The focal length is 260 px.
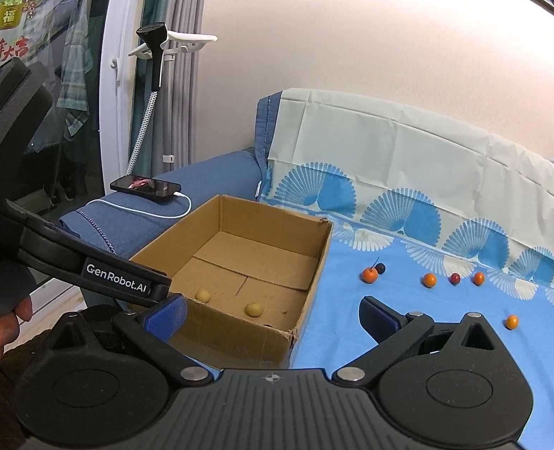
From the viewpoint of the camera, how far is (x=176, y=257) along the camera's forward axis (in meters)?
0.505

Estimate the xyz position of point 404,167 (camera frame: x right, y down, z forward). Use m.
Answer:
(0.399, -0.183, 0.754)

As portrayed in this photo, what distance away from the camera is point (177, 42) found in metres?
0.727

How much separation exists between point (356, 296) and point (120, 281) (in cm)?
52.7

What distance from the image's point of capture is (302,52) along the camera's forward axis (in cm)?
88.3

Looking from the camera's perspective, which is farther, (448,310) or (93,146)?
(93,146)

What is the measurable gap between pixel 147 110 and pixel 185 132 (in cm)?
34.0

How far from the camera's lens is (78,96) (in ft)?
3.366

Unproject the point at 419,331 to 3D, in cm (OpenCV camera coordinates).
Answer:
(4.8, 3.5, 7.4)

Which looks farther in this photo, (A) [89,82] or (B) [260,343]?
(A) [89,82]

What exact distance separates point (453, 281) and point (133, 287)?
75.4 centimetres

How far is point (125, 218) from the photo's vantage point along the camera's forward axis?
17.13 inches

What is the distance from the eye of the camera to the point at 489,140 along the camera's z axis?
62.9 centimetres

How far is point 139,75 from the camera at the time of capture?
0.856 meters

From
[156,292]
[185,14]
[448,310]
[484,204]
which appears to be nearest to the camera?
[156,292]

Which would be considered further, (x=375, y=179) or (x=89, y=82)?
(x=89, y=82)

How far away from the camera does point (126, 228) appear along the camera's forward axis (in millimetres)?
423

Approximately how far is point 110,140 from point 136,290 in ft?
3.988

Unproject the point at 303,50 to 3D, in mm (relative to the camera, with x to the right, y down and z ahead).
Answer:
(105, -687, 879)

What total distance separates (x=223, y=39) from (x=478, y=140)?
1092mm

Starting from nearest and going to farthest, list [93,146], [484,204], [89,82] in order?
[484,204] → [89,82] → [93,146]

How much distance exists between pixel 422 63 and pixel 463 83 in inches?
6.66

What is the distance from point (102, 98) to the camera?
0.914 m
